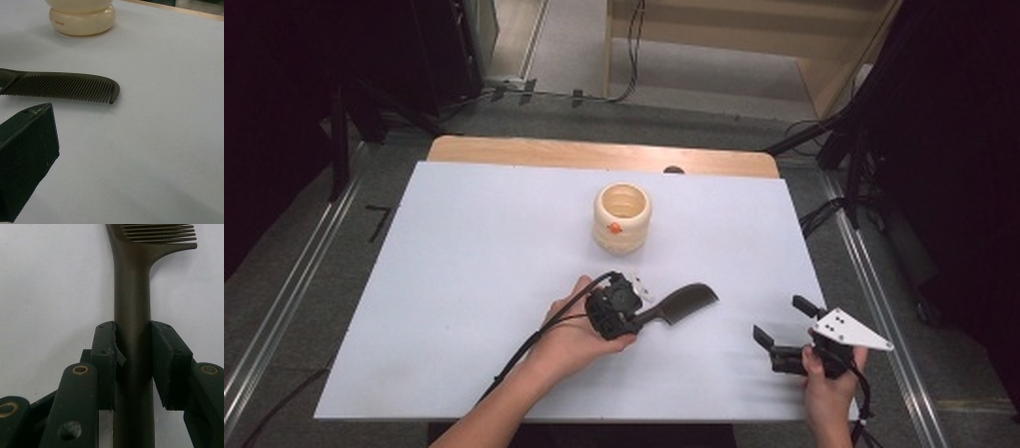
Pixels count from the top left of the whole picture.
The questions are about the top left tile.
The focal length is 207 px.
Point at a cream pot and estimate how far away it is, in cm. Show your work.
Pixel: (81, 15)
Endpoints: (50, 18), (115, 18)
Size in pixels = 115 - 50 = 65 px
True size ≈ 9.7 cm
Depth = focal length * true size / size in pixels = 207 * 9.7 / 65 = 30.9 cm
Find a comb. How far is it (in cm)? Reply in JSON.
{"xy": [60, 85], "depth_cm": 20.2}
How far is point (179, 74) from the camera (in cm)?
23.6
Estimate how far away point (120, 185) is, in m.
0.134
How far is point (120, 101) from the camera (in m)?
0.199
